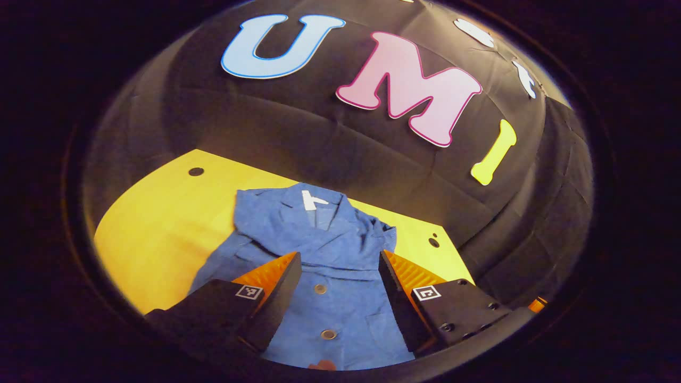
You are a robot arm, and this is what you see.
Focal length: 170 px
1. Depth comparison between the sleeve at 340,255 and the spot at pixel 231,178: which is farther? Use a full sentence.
Measured from the camera, the farther of the sleeve at 340,255 and the spot at pixel 231,178 is the spot at pixel 231,178.
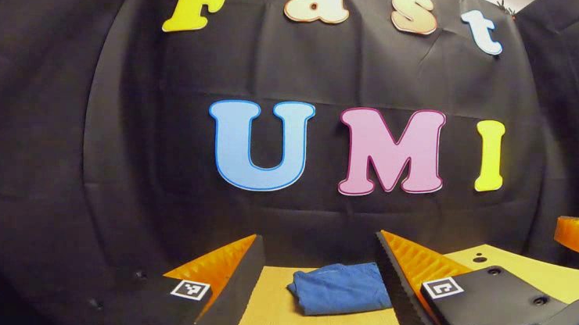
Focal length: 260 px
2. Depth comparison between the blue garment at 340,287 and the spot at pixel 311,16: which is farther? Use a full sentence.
Measured from the camera, the farther of the blue garment at 340,287 and the spot at pixel 311,16 is the spot at pixel 311,16.
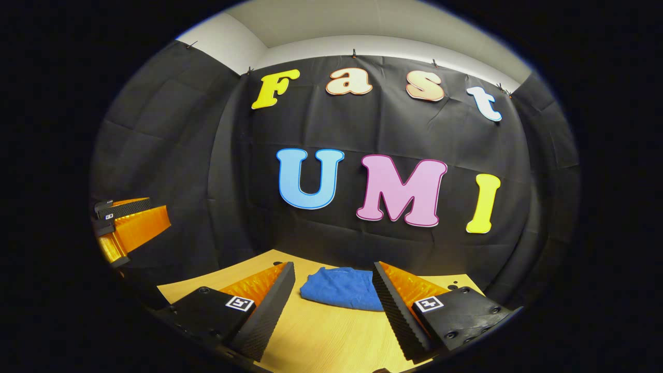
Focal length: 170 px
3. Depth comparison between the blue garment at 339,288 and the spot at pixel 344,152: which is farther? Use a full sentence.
Measured from the camera, the farther of the blue garment at 339,288 and the spot at pixel 344,152 is the spot at pixel 344,152.
